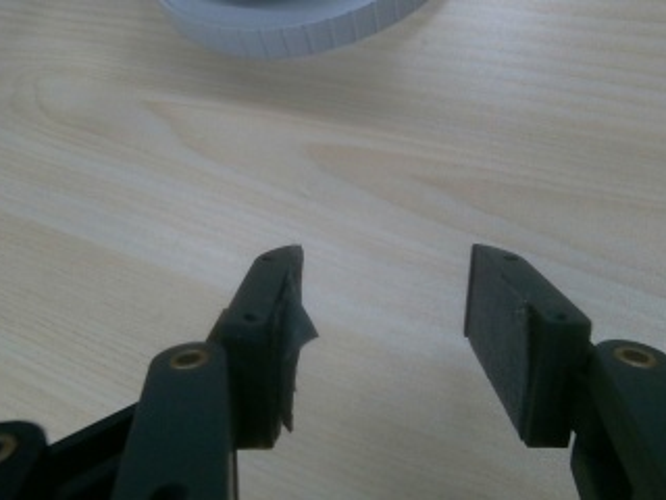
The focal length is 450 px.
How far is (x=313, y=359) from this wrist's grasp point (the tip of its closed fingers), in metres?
0.048

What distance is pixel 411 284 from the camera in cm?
15.0

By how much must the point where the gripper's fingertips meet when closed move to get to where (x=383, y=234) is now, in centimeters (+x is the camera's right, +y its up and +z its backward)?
(0.6, 1.2, -4.7)

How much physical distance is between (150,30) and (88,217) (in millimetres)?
107

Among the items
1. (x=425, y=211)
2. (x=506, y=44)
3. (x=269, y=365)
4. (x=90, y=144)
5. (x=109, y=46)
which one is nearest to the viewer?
(x=269, y=365)

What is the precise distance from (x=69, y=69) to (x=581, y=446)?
10.43 inches

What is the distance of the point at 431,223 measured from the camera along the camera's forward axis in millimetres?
157

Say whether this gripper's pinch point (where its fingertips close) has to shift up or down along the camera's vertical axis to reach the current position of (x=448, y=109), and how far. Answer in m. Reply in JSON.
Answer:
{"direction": "up", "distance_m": 0.061}

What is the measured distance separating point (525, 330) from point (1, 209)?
22.0 cm

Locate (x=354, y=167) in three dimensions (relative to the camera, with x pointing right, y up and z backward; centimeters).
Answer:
(0.8, 3.1, -17.2)

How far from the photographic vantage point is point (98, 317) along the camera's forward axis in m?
0.169

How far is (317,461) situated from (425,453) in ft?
0.105

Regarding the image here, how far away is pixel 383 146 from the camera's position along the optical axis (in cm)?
17.3

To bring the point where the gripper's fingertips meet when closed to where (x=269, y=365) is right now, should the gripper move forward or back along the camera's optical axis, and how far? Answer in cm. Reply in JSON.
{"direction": "back", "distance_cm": 3.9}

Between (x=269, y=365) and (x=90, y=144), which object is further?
(x=90, y=144)

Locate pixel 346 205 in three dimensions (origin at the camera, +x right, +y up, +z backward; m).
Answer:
(0.005, 0.016, -0.166)

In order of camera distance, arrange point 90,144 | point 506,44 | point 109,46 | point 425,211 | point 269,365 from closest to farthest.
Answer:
point 269,365 → point 425,211 → point 506,44 → point 90,144 → point 109,46

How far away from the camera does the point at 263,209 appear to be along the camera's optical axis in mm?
173

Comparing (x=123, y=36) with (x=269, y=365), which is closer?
(x=269, y=365)

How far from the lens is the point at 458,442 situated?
0.128 meters

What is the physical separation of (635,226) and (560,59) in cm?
7.4

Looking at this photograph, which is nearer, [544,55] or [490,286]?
[490,286]

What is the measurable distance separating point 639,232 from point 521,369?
3.75 inches

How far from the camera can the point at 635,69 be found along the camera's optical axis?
16.4 centimetres

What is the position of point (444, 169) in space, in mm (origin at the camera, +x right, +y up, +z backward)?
(41, 29, -164)

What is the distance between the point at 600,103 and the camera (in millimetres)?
162

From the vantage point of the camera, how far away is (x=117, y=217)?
186 mm
